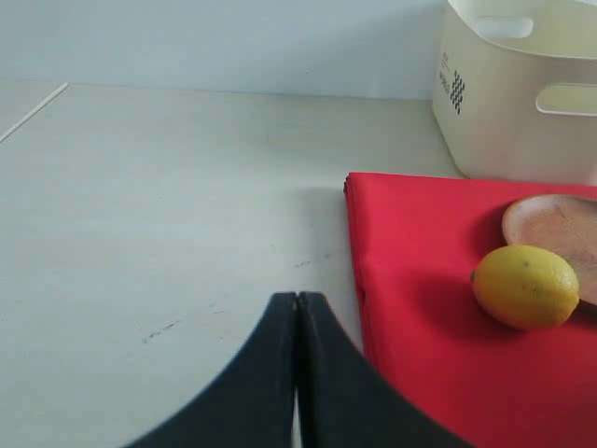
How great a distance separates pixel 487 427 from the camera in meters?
0.257

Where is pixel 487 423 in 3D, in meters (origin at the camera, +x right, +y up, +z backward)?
(0.106, -0.122, -0.258)

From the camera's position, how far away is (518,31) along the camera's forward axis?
60.8 centimetres

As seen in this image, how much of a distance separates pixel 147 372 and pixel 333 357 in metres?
0.256

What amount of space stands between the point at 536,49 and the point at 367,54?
0.221 m

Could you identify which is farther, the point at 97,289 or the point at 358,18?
the point at 358,18

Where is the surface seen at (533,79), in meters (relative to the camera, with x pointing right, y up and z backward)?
(0.202, 0.105, -0.396)

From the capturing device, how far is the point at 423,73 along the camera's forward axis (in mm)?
645

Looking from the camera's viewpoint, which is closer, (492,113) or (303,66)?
(492,113)

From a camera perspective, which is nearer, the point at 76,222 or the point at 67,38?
the point at 76,222

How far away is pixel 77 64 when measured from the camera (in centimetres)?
66.6

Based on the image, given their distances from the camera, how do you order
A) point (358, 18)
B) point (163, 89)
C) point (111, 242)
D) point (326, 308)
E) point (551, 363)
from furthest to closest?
point (163, 89) → point (358, 18) → point (111, 242) → point (551, 363) → point (326, 308)

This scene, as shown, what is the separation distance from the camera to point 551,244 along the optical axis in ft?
1.264

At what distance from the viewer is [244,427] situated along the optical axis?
0.203 ft

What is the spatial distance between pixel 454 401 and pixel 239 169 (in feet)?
1.061

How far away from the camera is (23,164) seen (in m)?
0.502

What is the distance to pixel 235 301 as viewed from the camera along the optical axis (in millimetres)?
353

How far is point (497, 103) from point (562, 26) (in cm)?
25.3

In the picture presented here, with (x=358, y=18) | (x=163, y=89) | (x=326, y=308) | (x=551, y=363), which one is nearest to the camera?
(x=326, y=308)

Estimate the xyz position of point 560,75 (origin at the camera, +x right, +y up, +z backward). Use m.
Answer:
(0.220, 0.107, -0.388)

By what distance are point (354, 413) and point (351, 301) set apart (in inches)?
11.56

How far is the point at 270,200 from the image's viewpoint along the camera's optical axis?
461mm

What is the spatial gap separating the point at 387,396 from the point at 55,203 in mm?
451
